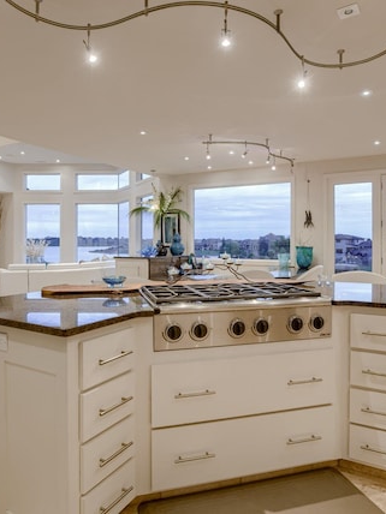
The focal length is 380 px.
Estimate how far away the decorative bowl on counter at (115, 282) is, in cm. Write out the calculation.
Edge pixels: (102, 278), (126, 278)
Real size ≈ 14.7 cm
Apparent size = 126 - 102 = 24 px
Distance = focal length * real size / apparent size = 380 * 14.7 / 24 = 232.8 cm
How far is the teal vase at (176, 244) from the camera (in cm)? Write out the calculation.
Edge pixels: (174, 230), (180, 255)
Real size ≈ 42.0 cm
Apparent size = sqrt((180 - 174)^2 + (255 - 230)^2) = 26 px
Distance = focal length * real size / apparent size = 380 * 42.0 / 26 = 613.8 cm
